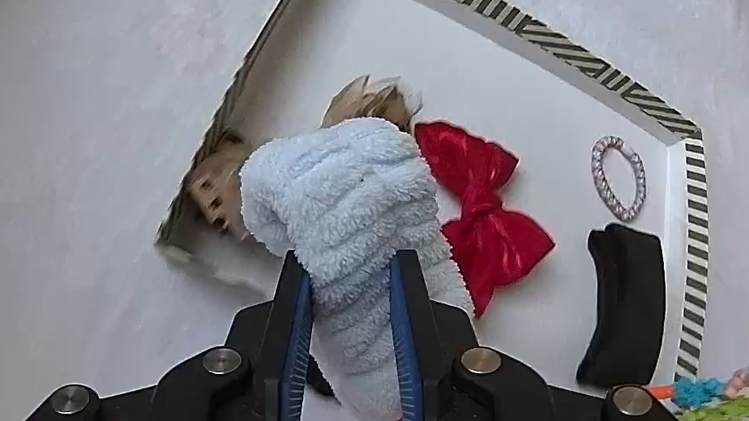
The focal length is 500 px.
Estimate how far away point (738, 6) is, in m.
0.427
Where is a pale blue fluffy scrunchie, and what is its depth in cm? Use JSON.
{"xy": [346, 195], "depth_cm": 11.1}
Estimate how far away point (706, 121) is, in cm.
40.2
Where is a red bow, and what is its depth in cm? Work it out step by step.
Position in the image: (495, 242)
Opposite edges: (452, 125), (516, 280)
Apparent size = √((516 − 452)² + (280 − 125)²) = 168 px
Physical size ≈ 9.4 cm
Distance = focal length × physical size ÷ apparent size = 500 × 9.4 ÷ 168 = 28.0 cm
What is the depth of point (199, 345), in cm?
21.4
